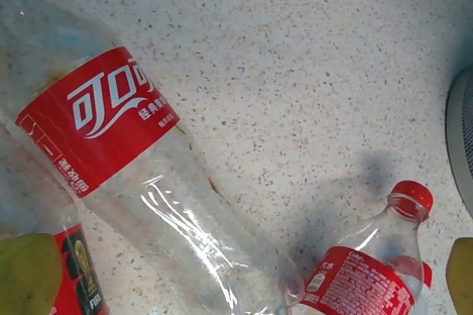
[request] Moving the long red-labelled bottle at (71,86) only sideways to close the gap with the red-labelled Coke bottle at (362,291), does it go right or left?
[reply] right
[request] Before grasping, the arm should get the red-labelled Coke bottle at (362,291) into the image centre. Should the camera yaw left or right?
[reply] right
